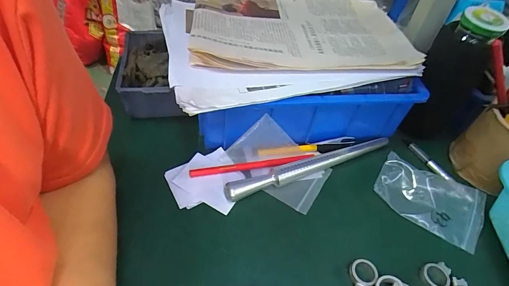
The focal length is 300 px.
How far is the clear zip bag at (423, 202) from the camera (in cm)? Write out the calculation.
Opposite edges: (379, 173), (483, 225)
Physical size ≈ 14.0 cm
Apparent size = sqrt((483 - 379)^2 + (225 - 173)^2) = 116 px
Depth = focal length * physical size / apparent size = 300 * 14.0 / 116 = 36.2 cm
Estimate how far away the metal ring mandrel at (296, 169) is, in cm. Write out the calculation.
Opposite edges: (224, 194), (388, 141)
Physical size ≈ 21.4 cm
Apparent size = sqrt((388 - 224)^2 + (194 - 141)^2) = 172 px
Depth = focal length * physical size / apparent size = 300 * 21.4 / 172 = 37.3 cm
